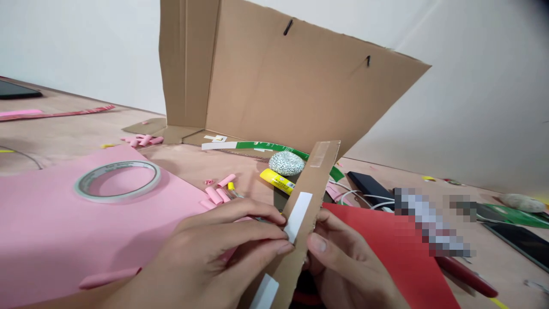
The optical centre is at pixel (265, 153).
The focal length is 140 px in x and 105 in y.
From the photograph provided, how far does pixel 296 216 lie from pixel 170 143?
12.95 inches

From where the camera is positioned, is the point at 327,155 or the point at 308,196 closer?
the point at 308,196

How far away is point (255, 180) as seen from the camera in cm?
28.4

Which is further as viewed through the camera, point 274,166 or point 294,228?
point 274,166

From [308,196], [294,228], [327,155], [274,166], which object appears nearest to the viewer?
[294,228]

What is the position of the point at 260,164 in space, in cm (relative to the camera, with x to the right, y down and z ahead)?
(-1.2, 3.6, 33.3)

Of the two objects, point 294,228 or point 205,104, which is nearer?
point 294,228

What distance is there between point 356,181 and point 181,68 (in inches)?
20.75

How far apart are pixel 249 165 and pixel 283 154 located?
8.7 centimetres

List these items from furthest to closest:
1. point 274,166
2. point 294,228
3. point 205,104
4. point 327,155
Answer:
point 205,104 → point 274,166 → point 327,155 → point 294,228

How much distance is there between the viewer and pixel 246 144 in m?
0.349

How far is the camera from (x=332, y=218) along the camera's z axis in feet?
0.523

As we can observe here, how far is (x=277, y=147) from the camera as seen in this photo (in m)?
0.383

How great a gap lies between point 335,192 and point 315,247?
0.234 metres

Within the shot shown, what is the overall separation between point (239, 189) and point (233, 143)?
0.145m

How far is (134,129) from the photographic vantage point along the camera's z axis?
12.87 inches

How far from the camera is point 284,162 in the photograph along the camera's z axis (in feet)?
0.917

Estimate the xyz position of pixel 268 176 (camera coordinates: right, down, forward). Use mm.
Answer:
(6, 61, 283)

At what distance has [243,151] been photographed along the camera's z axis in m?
0.348

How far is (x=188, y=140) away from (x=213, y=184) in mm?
177

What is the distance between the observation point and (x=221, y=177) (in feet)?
0.888

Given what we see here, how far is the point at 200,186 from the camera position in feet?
0.785

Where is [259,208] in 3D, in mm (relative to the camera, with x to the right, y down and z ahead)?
(-6, 69, 131)
